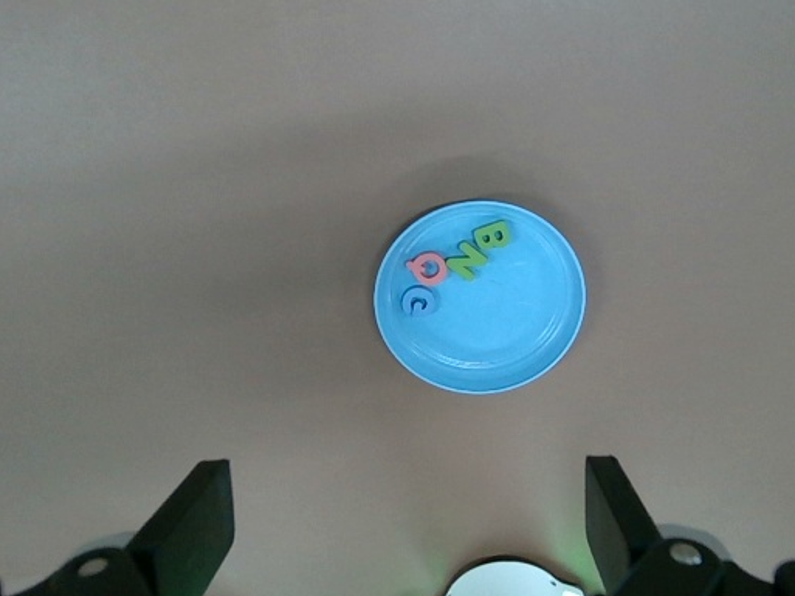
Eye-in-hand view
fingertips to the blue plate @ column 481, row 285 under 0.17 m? no
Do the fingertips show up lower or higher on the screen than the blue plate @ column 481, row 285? lower
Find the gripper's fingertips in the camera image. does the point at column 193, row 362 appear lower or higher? higher
